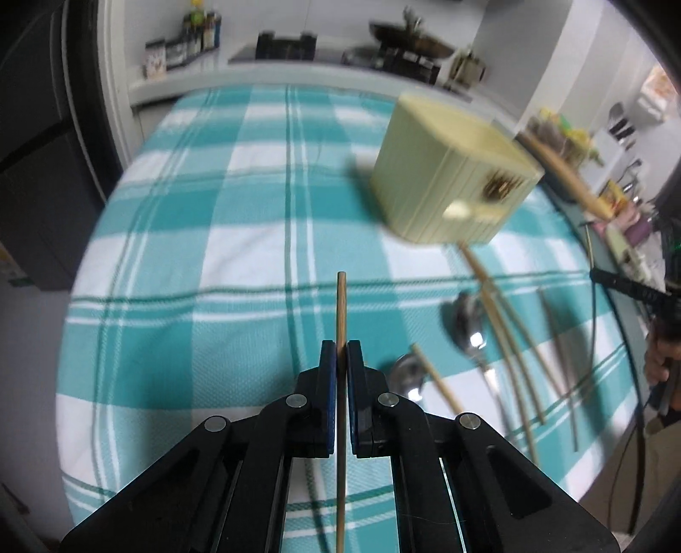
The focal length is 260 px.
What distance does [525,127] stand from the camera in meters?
0.684

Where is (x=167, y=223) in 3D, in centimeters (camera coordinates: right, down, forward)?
(-17.9, -6.1, 22.9)

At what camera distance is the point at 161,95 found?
392mm

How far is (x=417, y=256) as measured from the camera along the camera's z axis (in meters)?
0.267

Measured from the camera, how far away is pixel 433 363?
0.676ft

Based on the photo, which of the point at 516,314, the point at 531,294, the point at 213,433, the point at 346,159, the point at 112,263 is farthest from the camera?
the point at 346,159

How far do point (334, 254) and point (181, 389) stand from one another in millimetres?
177

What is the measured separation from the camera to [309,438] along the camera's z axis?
0.064 meters

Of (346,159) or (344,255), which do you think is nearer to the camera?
(344,255)

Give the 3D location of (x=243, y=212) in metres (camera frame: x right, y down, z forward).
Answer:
(-0.098, -0.072, 0.254)

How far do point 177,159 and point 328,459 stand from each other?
391mm

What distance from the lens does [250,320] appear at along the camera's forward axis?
196mm

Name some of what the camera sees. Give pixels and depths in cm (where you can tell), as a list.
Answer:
- loose spoons (470, 328): 21.0 cm
- thin chopstick (341, 306)
- checked cloth (213, 212): 24.7 cm
- cream holder (453, 170): 19.1 cm

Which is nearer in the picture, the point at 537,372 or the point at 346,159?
the point at 537,372

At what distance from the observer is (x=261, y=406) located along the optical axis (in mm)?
164

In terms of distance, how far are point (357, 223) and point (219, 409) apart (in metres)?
0.218

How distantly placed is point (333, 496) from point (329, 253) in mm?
206

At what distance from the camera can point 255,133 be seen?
1.138 feet
